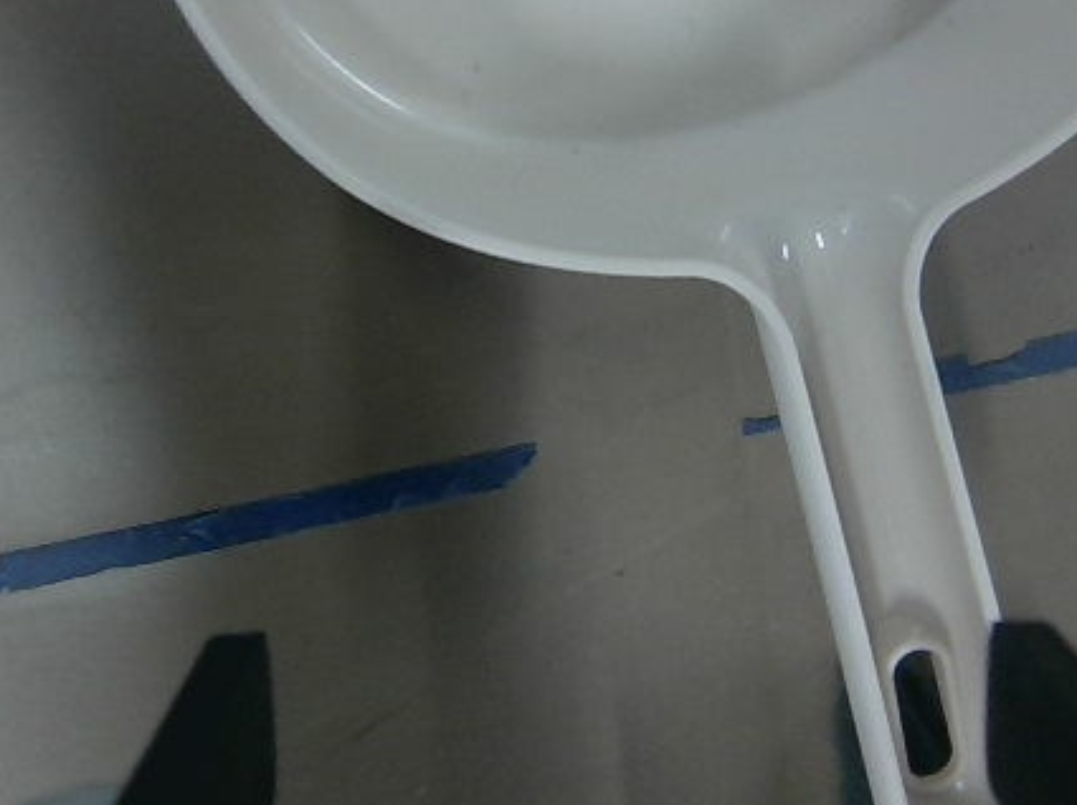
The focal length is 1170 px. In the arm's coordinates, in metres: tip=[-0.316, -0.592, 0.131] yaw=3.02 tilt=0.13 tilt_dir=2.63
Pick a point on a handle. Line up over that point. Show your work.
Handle: pixel (834, 279)
Going straight down, the gripper lands at: (519, 392)
Offset right in the image ≈ 0.055 m
Offset up in the image ≈ 0.037 m
Image right, in the arm's axes = (cos(yaw), sin(yaw)) = (cos(3.02), sin(3.02)) = (-0.993, 0.121)
Image up, in the arm's axes = (-sin(yaw), cos(yaw)) = (-0.121, -0.993)
Move = offset right · image right + offset up · image up = 0.055 · (-0.993, 0.121) + 0.037 · (-0.121, -0.993) = (-0.059, -0.030) m
Goal = tip + move = (-0.316, -0.592) + (-0.059, -0.030) = (-0.375, -0.622) m
Distance to move = √((-0.059)² + (-0.030)²) = 0.066 m
Lined up before moving (within 0.02 m)? 0.066 ≥ 0.02, so no
